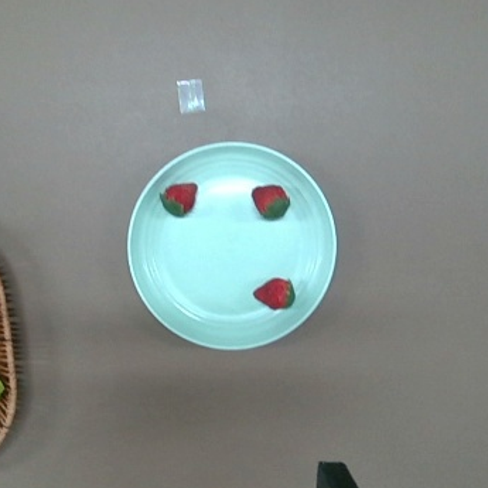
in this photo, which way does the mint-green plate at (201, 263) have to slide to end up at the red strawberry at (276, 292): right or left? Right
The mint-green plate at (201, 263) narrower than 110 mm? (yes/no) No
